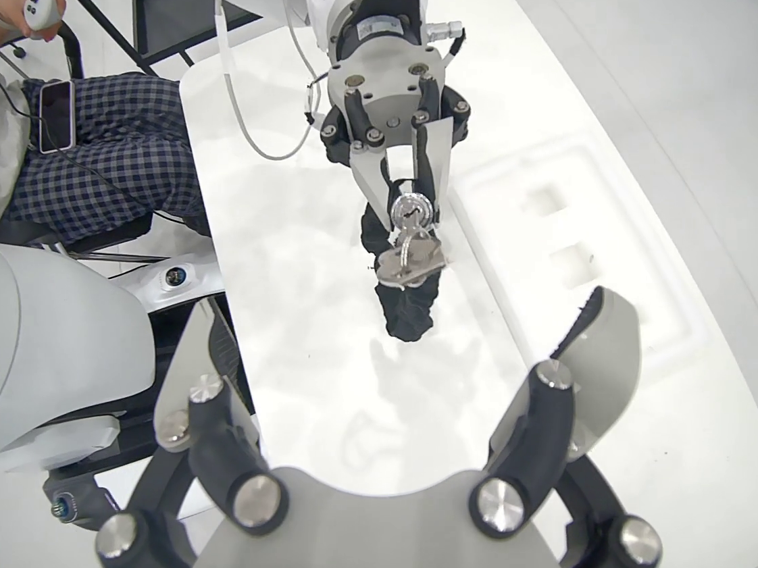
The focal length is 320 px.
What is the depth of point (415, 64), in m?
0.197
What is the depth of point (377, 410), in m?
0.410
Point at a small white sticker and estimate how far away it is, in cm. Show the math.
Position in the image: (375, 25)
Opposite edges: (357, 29), (400, 24)
Size in pixels = √((400 - 357)² + (29 - 24)²) = 43 px
Actual size ≈ 2.9 cm
Distance from the camera = focal length × actual size / size in pixels = 320 × 2.9 / 43 = 21.6 cm
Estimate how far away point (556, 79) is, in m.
0.478
